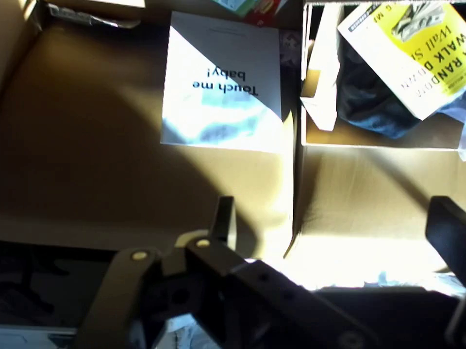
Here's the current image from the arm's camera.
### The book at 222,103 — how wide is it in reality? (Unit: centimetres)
22.7 centimeters.

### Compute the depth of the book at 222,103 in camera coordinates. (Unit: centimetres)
69.3 centimeters.

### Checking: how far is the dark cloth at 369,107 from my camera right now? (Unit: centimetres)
66.3 centimeters.

